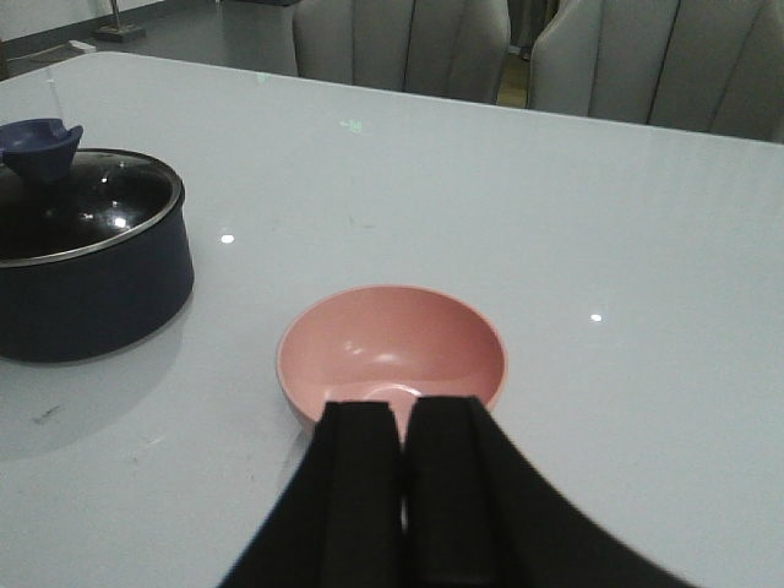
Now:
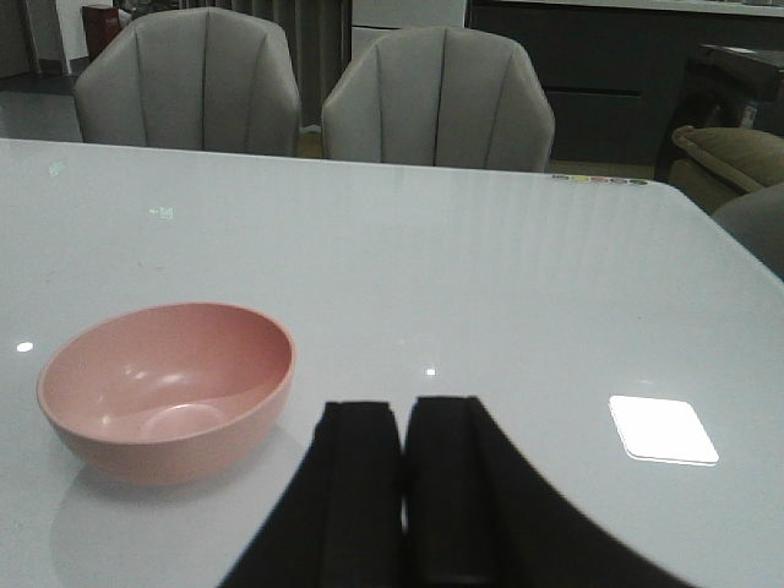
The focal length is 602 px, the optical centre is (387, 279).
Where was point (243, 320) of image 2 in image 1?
[452, 310]
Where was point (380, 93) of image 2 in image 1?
[601, 27]
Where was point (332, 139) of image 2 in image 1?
[540, 77]
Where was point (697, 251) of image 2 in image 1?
out of view
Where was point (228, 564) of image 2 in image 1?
hidden
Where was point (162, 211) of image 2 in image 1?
[370, 161]
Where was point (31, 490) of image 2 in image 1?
[261, 443]
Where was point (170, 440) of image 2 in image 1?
hidden
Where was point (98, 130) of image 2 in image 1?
[311, 58]
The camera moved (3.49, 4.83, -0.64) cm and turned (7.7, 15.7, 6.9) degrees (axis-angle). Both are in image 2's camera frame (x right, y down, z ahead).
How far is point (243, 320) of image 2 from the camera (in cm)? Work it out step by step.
Match in image 1: (452, 310)
Lens distortion: small
Without the rotation = (452, 310) rotated by (-7.7, -15.7, -6.9) degrees = (294, 395)
Disparity in y = 395 - 320 = 75 px
Pixels from centre = 395 - 279 = 116 px
Depth = (focal length × move down - pixels from centre × move ahead) / disparity = (602 × 4.83 - 116 × (-0.64)) / 75 = (2907.66 - (-74.24)) / 75 = 2981.9 / 75 = 39.8 cm
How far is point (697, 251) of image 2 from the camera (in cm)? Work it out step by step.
Match in image 1: out of view, so can't triangulate
Depth ≈ 65.1 cm
